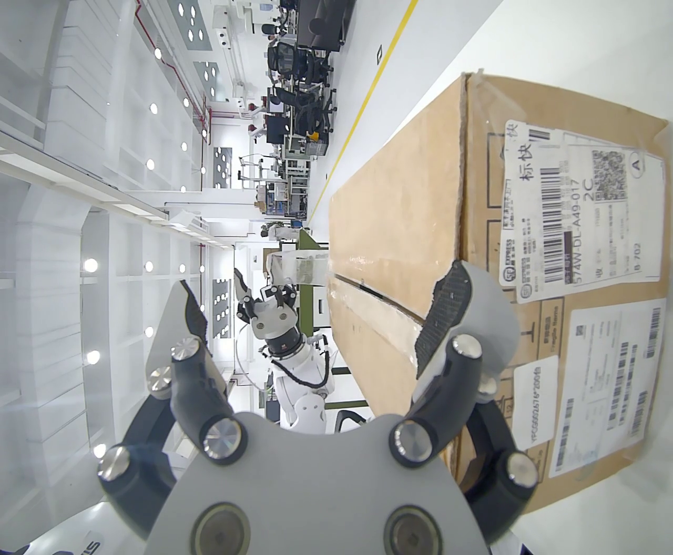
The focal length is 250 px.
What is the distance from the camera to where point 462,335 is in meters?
0.073

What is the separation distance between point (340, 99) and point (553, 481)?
386.8cm

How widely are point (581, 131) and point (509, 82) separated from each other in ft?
0.152

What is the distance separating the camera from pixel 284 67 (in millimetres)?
3452

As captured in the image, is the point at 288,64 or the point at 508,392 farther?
the point at 288,64

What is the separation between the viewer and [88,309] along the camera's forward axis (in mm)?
4001

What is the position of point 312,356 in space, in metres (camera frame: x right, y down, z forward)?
(-0.028, 0.155, 0.425)

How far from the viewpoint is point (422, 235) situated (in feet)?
0.435

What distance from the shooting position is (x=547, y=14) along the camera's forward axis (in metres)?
0.193

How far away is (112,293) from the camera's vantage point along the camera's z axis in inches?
164.64

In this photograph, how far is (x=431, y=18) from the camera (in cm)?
131.8

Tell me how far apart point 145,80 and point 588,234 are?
6.539 meters

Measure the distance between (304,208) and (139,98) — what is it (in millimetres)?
3610

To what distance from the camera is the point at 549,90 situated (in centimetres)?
10.5

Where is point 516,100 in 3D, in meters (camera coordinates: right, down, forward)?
(0.083, -0.073, 0.103)

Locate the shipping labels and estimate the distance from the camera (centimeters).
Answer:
(573, 210), 11.1 centimeters

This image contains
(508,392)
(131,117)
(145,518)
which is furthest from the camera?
(131,117)

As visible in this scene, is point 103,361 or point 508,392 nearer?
point 508,392
